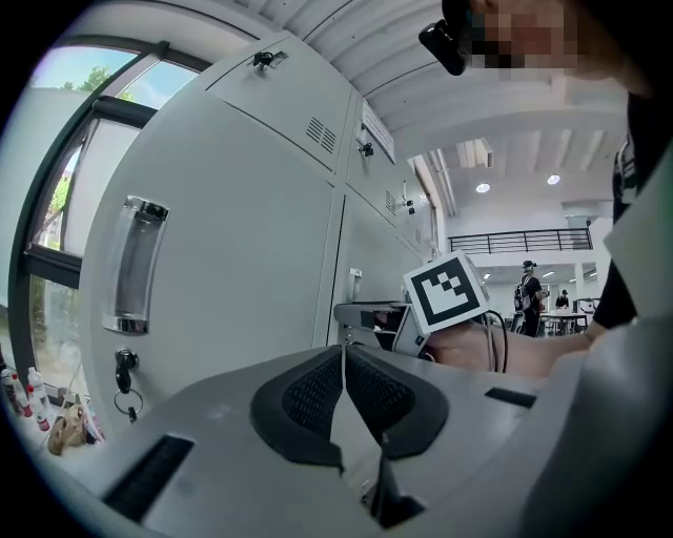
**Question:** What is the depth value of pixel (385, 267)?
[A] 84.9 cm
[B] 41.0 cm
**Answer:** [B]

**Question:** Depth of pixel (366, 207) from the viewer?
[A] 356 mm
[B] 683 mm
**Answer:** [A]

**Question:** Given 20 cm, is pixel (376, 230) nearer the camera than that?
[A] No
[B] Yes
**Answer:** [A]

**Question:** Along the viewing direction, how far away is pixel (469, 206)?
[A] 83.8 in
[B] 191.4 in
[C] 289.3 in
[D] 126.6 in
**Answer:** [B]

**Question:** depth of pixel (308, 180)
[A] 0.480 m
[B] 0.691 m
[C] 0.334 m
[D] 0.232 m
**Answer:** [D]

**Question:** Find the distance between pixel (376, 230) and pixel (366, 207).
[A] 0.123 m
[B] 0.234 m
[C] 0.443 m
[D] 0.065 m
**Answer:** [D]

